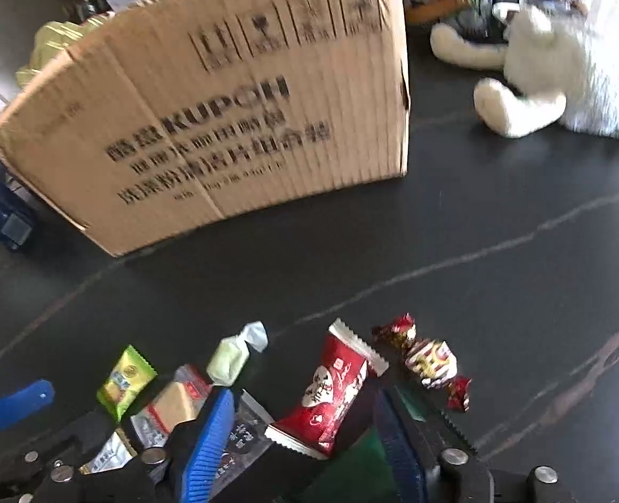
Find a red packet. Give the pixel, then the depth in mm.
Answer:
[326,406], 138 mm

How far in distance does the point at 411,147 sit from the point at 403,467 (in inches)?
8.62

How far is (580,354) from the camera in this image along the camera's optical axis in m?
0.14

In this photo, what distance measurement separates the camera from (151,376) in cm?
18.1

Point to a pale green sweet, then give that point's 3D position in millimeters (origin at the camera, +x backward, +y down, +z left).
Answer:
[235,358], at (-169, 58, 41)

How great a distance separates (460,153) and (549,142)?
0.319ft

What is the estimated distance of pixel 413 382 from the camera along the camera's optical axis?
0.15 meters

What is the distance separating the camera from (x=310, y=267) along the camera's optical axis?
20.0 cm

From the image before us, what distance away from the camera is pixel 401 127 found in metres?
0.18

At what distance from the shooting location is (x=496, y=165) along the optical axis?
8.43 inches

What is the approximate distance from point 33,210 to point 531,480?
1.632 feet

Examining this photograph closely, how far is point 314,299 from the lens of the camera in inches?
7.44

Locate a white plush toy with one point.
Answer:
(565, 71)

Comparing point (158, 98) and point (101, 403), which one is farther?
point (101, 403)

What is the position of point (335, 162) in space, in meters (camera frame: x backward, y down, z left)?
(-0.196, -0.055, -0.016)

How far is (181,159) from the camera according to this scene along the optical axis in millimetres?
169

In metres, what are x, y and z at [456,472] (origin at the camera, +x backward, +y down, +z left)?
(-0.061, 0.052, -0.037)

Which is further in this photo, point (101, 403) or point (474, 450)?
point (101, 403)

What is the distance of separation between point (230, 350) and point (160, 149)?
4.62 inches

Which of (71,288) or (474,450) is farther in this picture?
(71,288)

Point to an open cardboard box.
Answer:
[219, 124]
